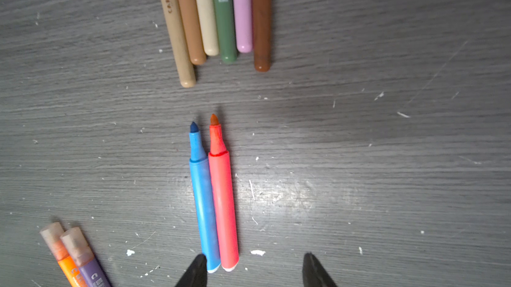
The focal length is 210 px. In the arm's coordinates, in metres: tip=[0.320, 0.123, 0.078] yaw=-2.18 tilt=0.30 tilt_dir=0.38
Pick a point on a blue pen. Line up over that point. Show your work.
Blue pen: pixel (203, 203)
Spot straight below the gripper: (277, 189)
Offset right in the image ≈ -0.053 m
Offset up in the image ≈ -0.009 m
Image right, in the arm's axes = (cos(yaw), sin(yaw)) = (cos(-2.18), sin(-2.18)) = (-0.572, -0.820)
Image up, in the arm's axes = (-sin(yaw), cos(yaw)) = (0.820, -0.572)
Move = offset right × image right + offset up × image up = -0.053 × (-0.572, -0.820) + (-0.009) × (0.820, -0.572) = (0.023, 0.049) m
New position = tip + move = (0.320, 0.123) + (0.023, 0.049) = (0.343, 0.172) m
Distance to move = √(0.023² + 0.049²) = 0.054 m
Lined up before moving (within 0.02 m)? 0.054 ≥ 0.02, so no
